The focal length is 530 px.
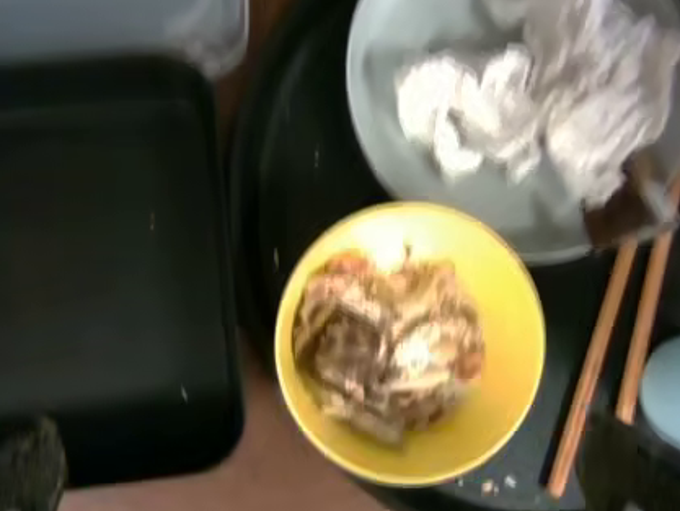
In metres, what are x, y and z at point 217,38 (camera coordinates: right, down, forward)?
(-0.063, -0.112, 0.270)

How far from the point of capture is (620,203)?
274 millimetres

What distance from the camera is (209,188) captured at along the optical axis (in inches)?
10.62

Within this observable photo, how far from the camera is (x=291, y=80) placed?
279mm

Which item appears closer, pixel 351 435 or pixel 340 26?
pixel 351 435

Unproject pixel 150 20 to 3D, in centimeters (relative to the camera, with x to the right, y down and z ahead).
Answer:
(-9.3, -11.6, 25.7)

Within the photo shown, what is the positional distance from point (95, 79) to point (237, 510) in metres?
0.220

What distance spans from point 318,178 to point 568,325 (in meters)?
0.157

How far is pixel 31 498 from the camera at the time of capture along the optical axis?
8.3cm

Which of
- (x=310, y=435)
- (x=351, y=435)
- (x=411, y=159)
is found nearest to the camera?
(x=310, y=435)

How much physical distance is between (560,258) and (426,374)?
0.103 m

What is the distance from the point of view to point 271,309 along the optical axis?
26.9cm

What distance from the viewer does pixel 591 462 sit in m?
0.093

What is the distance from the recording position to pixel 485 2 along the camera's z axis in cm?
29.0

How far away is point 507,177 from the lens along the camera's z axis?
29.0 cm

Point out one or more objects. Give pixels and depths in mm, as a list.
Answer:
- bowl (410,345): 253 mm

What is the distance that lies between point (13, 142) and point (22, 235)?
0.047 meters

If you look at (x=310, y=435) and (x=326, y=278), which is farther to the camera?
(x=326, y=278)
